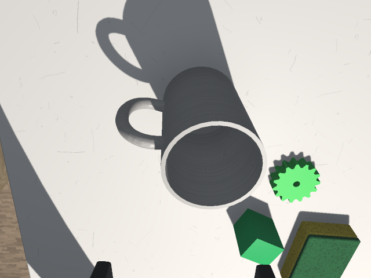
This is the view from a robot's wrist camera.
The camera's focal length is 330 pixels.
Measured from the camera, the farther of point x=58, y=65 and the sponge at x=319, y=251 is the sponge at x=319, y=251.
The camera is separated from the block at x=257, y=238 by 34.5cm.
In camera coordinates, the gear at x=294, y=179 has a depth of 34.9cm.
